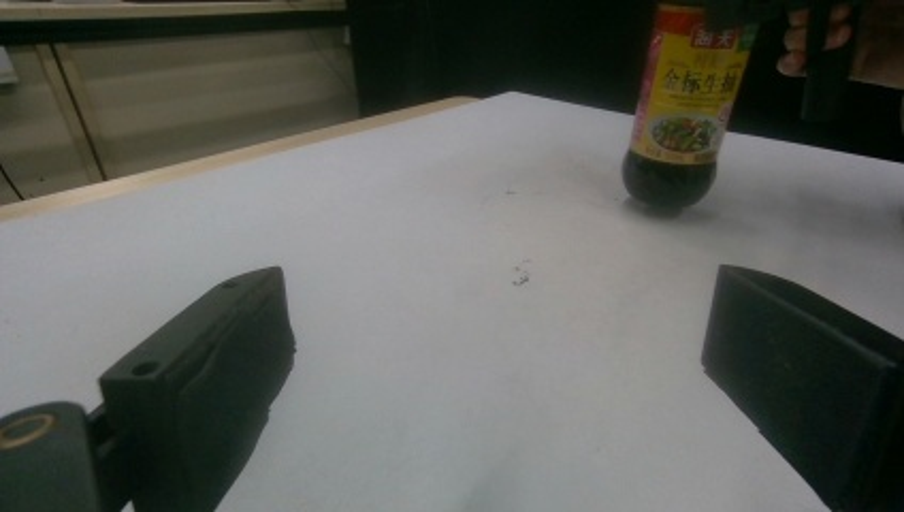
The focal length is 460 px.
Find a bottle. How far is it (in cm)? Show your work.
Pixel: (698, 56)
Endpoints: (640, 95), (727, 114)
Apparent size = √((727 − 640)² + (114 − 95)²) = 89 px
Real size ≈ 5.6 cm
Depth = focal length × real size / apparent size = 460 × 5.6 / 89 = 28.9 cm
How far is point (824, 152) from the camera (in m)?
0.505
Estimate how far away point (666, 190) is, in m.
0.326
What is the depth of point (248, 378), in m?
0.073
